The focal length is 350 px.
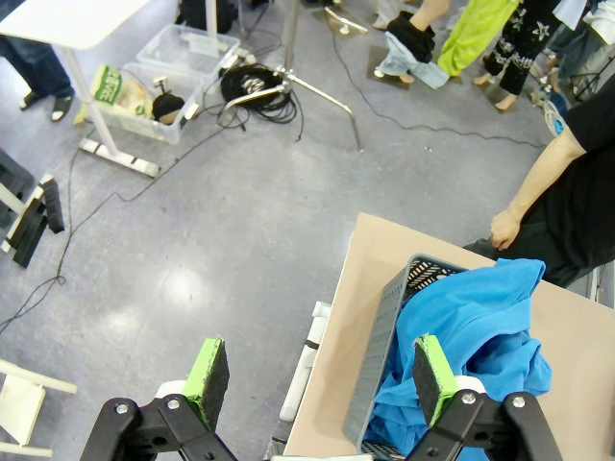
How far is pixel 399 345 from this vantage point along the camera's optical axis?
0.449 meters

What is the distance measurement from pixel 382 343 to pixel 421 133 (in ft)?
5.494

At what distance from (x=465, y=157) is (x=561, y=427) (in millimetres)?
1639

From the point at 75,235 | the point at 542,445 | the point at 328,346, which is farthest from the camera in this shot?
the point at 75,235

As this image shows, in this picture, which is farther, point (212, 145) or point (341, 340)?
point (212, 145)

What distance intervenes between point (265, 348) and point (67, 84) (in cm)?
186.6

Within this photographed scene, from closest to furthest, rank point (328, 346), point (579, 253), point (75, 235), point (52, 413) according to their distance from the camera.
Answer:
point (328, 346) → point (579, 253) → point (52, 413) → point (75, 235)

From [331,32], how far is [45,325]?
2.420 meters

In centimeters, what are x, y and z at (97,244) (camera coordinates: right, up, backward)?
(-95.7, -6.5, -138.5)

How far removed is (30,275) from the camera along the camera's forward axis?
127.2 centimetres

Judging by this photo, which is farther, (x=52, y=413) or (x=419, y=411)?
(x=52, y=413)

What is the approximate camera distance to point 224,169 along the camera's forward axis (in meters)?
1.612

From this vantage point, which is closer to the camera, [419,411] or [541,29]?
[419,411]

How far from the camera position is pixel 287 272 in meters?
1.467

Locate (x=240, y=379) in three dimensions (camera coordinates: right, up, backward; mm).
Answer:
(-267, -590, -1273)

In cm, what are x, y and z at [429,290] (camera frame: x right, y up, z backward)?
(15.6, -7.8, -43.1)

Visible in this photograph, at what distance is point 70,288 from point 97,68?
1.482 metres

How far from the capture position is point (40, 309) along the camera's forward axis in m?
1.226

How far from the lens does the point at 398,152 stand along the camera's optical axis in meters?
1.802

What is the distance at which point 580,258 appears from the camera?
2.332 ft

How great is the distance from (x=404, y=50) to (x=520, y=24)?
0.892 m

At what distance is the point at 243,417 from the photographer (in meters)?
1.216

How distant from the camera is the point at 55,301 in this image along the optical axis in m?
1.256
